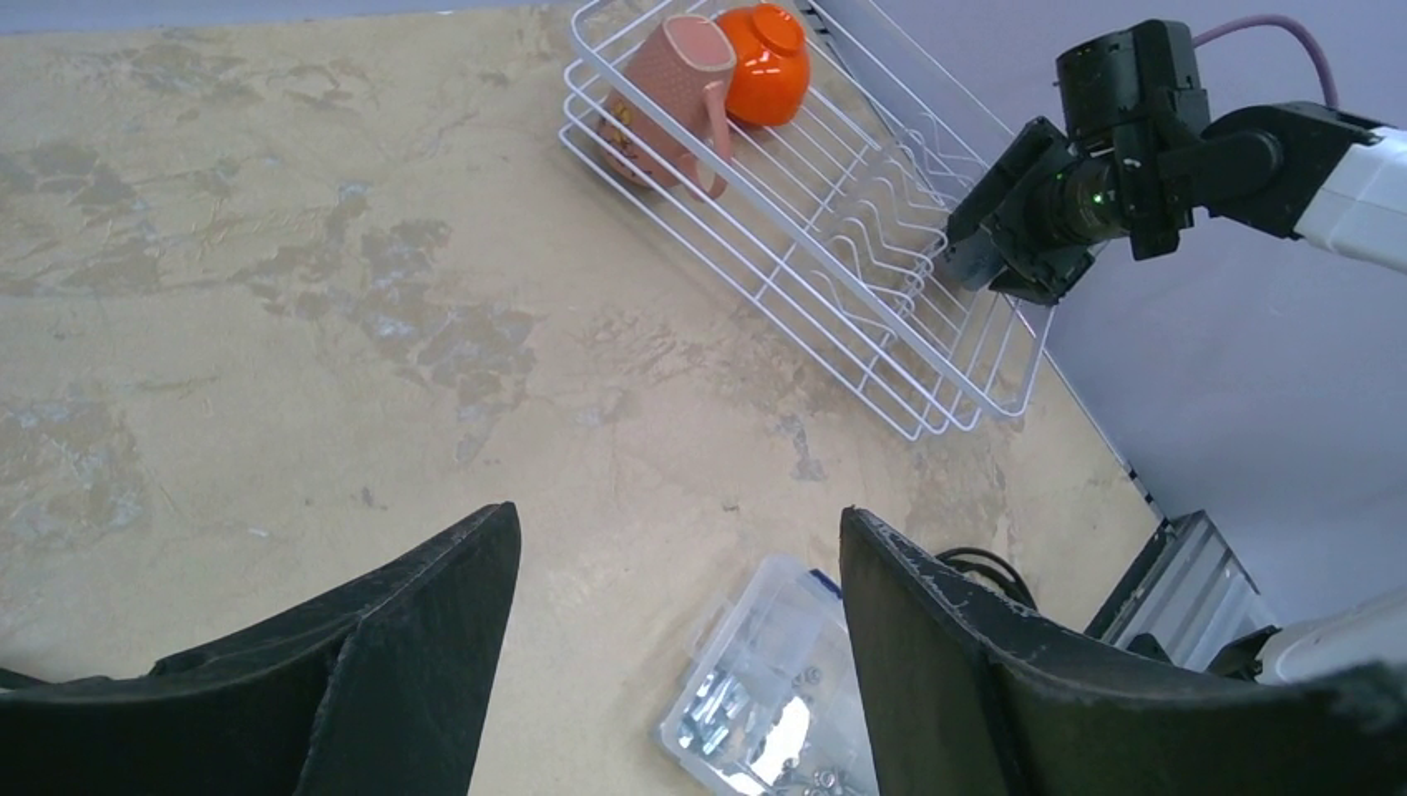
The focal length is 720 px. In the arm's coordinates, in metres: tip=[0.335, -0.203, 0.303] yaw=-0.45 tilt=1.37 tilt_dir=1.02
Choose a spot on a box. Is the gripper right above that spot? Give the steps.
Box: pixel (772, 697)
Going straight down, the gripper lands at: (457, 685)
Offset right in the image ~ 0.188 m
Offset up in the image ~ 0.003 m
Image right, in the arm's axes = (cos(yaw), sin(yaw)) = (cos(-0.45), sin(-0.45)) = (0.900, -0.435)
Image up, in the arm's axes = (-sin(yaw), cos(yaw)) = (0.435, 0.900)
Move = offset right * image right + offset up * image up = 0.188 * (0.900, -0.435) + 0.003 * (0.435, 0.900) = (0.171, -0.079) m
New position = tip + move = (0.335, -0.203) + (0.171, -0.079) = (0.506, -0.282) m
Length of the move = sqrt(0.171**2 + (-0.079)**2) = 0.188 m
Lined up (within 0.02 m)? 0.188 >= 0.02, so no
